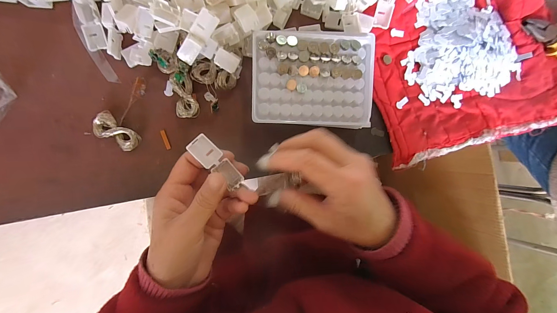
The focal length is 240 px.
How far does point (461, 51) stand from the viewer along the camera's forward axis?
304 mm

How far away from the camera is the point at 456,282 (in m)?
0.230

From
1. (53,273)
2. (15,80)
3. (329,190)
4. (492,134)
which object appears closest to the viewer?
(329,190)

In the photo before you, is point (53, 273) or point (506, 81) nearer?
point (506, 81)

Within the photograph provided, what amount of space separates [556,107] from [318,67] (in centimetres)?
34.3

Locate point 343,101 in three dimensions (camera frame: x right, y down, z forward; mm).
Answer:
(72, -61, 270)

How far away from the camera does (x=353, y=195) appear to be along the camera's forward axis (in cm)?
19.8

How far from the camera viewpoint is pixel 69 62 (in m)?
0.261

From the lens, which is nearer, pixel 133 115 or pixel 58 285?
pixel 133 115

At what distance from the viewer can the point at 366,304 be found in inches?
8.39

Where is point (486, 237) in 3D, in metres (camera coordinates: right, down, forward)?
(0.525, 0.203, 0.613)

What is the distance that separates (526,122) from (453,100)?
10.7cm

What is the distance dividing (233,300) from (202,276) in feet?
0.386

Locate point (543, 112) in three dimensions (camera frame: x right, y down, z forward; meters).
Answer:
(0.358, -0.059, 0.328)

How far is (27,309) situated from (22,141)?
1.099 meters

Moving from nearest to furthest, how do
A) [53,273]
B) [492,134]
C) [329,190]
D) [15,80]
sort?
[329,190]
[15,80]
[492,134]
[53,273]

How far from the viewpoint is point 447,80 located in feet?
1.026

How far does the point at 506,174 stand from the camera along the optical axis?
1153mm

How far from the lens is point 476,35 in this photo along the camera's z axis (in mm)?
303

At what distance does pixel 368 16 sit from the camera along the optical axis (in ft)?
0.937

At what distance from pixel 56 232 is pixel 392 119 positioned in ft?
3.919

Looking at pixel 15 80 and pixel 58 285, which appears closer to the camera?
pixel 15 80

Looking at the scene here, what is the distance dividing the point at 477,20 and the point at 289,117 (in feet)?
0.919
